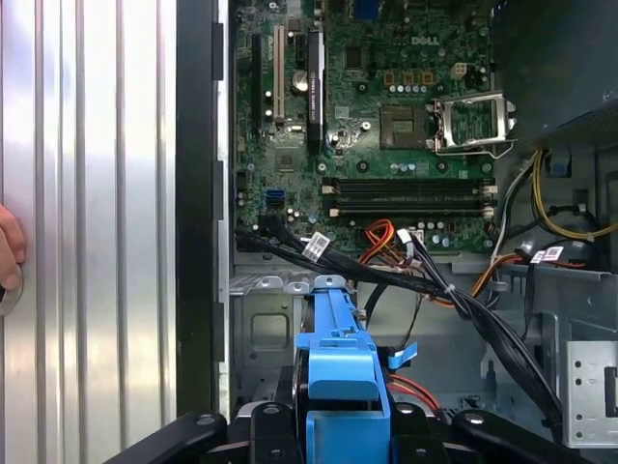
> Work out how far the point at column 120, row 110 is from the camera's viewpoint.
0.38 m.
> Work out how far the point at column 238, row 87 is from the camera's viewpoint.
0.36 m.
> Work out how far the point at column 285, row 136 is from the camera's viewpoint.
0.36 m.
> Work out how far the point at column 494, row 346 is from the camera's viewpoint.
0.27 m.
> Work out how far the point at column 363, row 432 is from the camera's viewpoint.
0.10 m.
